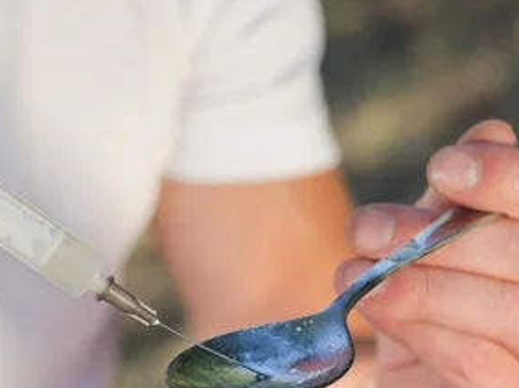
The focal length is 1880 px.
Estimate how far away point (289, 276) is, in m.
0.67
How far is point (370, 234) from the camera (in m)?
0.53
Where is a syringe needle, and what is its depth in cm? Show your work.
Pixel: (153, 319)
Edges: (103, 291), (265, 374)
Apparent size = sqrt((265 - 103)^2 + (374 - 291)^2) = 182 px
Real size ≈ 5.0 cm
Depth = focal length * real size / apparent size = 1880 * 5.0 / 182 = 51.6 cm
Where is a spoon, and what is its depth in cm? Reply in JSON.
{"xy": [311, 335], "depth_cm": 53.0}
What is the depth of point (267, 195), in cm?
66.1
